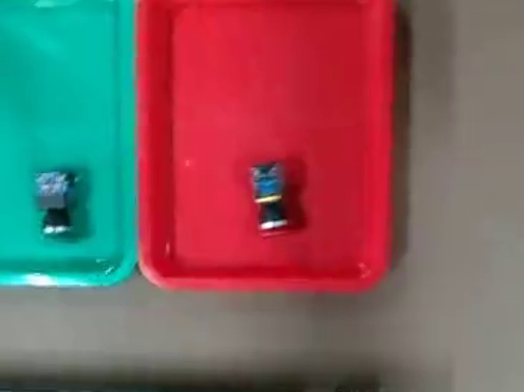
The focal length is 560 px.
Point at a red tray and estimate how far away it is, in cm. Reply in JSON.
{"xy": [267, 59], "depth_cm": 59.1}
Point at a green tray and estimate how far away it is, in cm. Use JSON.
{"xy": [12, 56], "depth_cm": 60.6}
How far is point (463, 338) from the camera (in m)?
0.603
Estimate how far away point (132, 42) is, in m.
0.574
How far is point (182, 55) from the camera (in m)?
0.595
